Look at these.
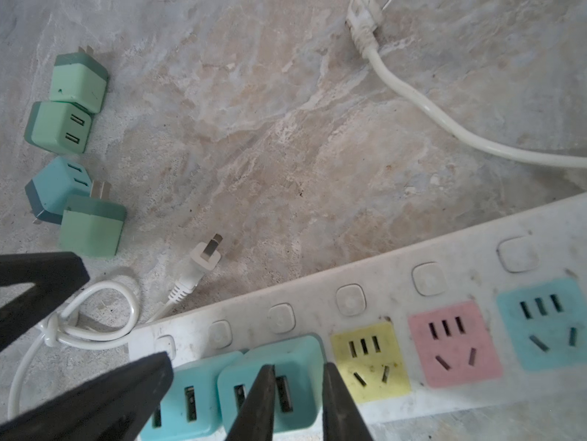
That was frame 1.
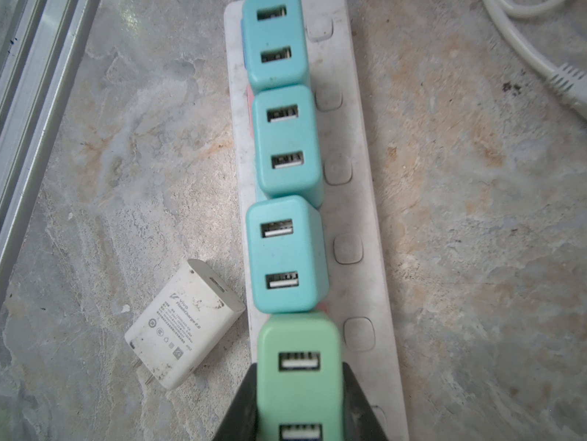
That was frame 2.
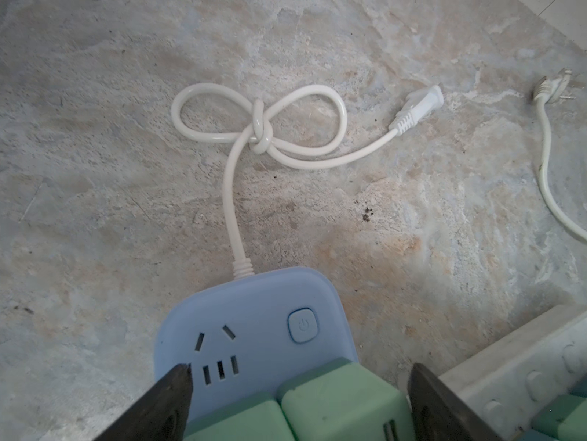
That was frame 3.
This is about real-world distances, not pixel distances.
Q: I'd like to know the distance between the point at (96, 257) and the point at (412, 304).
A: 21.0 centimetres
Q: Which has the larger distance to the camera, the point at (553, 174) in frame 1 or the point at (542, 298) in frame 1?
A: The point at (553, 174) in frame 1
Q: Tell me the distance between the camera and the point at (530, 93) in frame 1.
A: 16.8 centimetres
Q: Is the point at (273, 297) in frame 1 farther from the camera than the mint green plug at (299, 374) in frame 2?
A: Yes
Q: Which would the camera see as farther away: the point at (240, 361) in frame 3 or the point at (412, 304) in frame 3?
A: The point at (412, 304) in frame 3
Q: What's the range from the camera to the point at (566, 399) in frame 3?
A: 14.9 centimetres
